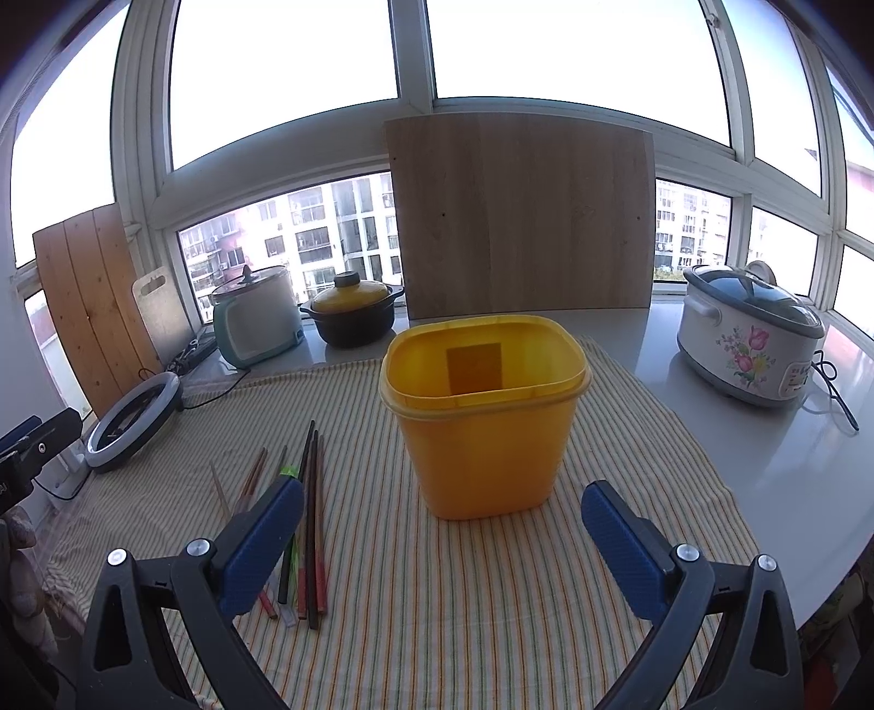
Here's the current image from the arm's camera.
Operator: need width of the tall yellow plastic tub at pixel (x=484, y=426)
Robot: 11.8 centimeters
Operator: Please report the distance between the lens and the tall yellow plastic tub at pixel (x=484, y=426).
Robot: 20.5 centimeters
